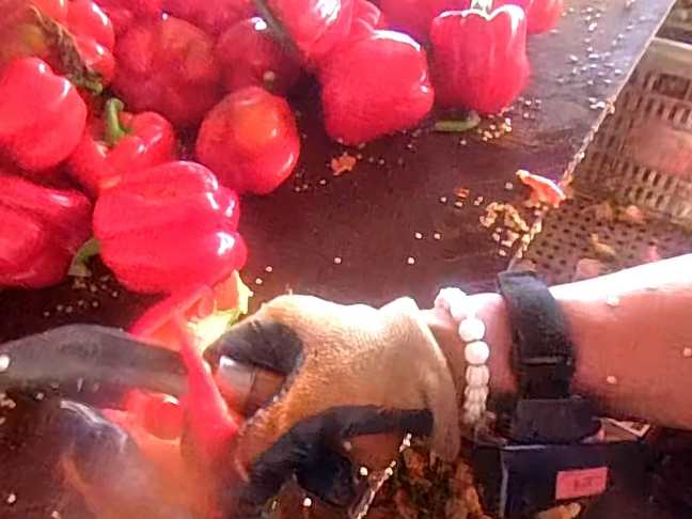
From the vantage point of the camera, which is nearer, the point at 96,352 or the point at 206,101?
the point at 96,352

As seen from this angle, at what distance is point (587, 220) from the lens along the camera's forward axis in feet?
3.084

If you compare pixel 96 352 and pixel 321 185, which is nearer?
pixel 96 352

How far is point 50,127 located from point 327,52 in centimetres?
22.5

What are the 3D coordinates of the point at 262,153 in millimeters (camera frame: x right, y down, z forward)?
(-71, -90, 505)

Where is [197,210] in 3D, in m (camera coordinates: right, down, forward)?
(-0.106, -0.035, 0.424)

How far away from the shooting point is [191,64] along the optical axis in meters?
0.566

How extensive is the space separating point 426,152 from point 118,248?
0.916ft

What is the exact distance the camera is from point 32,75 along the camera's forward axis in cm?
44.5

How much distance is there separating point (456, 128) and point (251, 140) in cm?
19.1

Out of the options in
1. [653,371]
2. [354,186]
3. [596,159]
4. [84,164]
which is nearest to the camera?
[653,371]

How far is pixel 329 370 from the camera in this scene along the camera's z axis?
0.844 ft

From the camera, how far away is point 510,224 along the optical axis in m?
0.482

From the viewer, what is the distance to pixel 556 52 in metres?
0.608

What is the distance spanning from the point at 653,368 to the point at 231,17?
497 mm

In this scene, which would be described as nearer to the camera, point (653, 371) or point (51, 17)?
point (653, 371)

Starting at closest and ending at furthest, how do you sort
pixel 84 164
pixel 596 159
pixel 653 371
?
pixel 653 371 < pixel 84 164 < pixel 596 159

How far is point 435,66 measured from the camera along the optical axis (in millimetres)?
560

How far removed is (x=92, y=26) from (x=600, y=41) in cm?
48.8

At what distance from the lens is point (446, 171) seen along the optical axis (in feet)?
1.721

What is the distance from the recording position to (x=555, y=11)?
1.953 feet

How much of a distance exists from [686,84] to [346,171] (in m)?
0.578

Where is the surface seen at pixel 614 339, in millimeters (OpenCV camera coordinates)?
(120, 35, 266)
